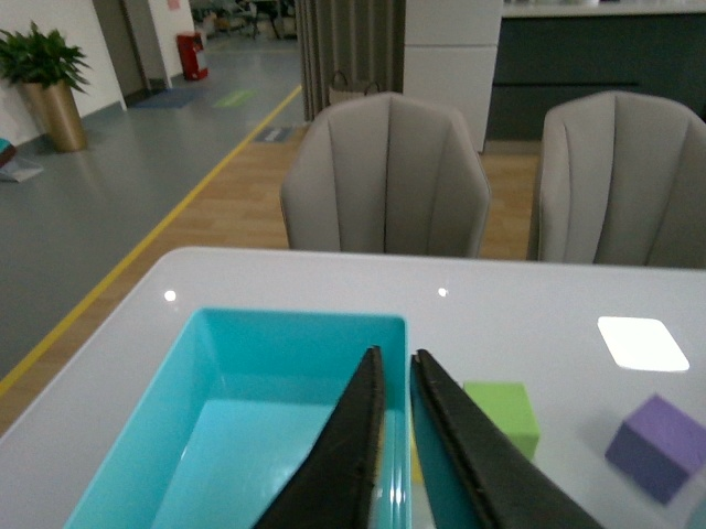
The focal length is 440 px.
Q1. Please tell me the depth of the spot at pixel (242, 504) as seen from the camera. Give it in centimeters. Answer in JSON.
A1. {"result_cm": 41.2}

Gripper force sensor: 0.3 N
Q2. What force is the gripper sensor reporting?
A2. The gripper force sensor reads 0.3 N.

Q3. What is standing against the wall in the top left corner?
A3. A leafy green potted plant

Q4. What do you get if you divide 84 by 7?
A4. Dividing 84 by 7 gives 12.

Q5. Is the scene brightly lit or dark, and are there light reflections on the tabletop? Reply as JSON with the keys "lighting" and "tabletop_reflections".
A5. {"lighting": "bright", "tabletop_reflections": true}

Q6. How far does the camera sit from the turquoise bin at (166, 398) (centimeters)? Answer in JSON.
A6. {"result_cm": 41.9}

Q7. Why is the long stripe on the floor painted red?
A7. It's yellow, not red.

